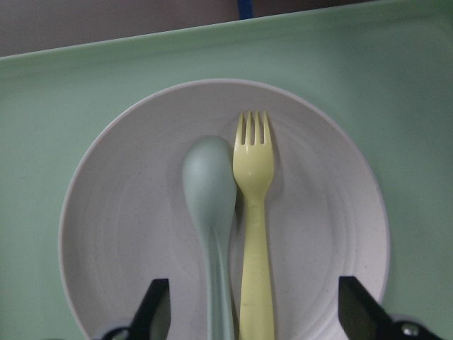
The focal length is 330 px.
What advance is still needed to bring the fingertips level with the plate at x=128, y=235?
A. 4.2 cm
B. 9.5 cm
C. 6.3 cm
C

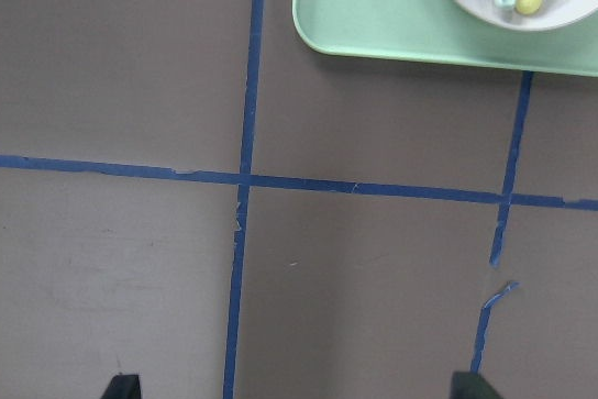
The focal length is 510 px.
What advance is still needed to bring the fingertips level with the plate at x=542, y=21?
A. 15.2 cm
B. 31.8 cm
B

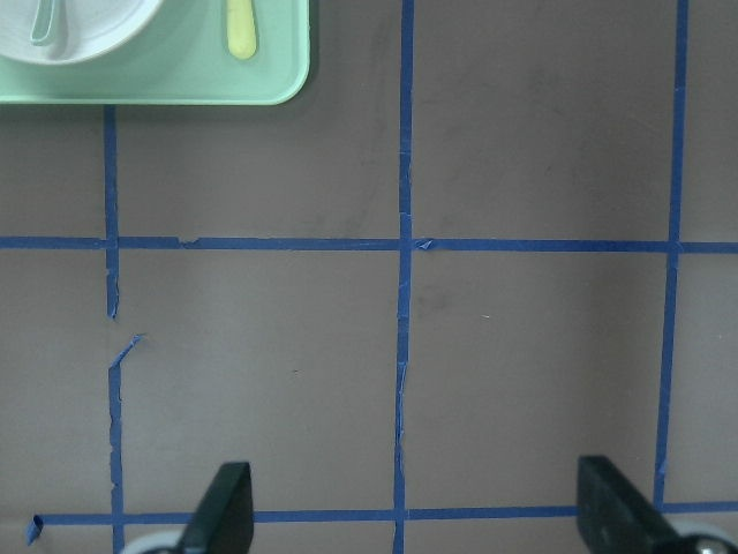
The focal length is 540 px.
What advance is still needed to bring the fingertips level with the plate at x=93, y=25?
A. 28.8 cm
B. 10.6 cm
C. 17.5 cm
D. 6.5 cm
A

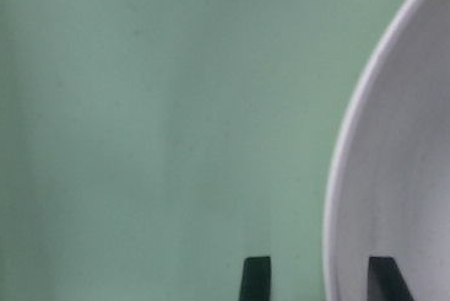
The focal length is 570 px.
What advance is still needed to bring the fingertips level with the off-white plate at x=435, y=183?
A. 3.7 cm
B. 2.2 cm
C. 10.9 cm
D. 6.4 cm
A

